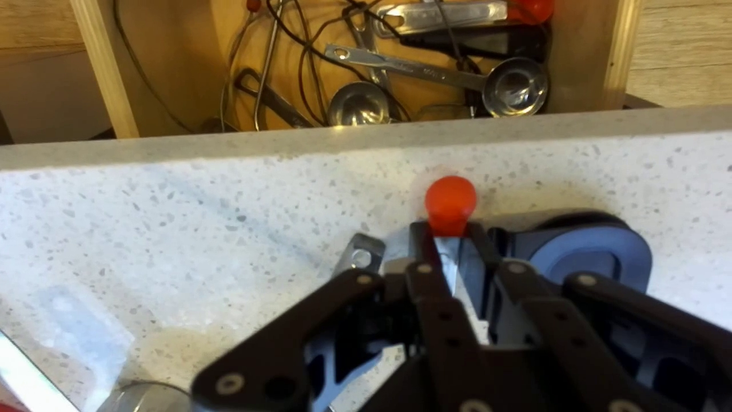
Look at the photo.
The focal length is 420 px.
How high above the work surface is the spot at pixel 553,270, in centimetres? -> 1.6 cm
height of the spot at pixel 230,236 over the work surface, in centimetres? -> 0.0 cm
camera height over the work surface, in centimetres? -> 14.9 cm
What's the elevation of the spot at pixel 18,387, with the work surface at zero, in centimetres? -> 3.2 cm
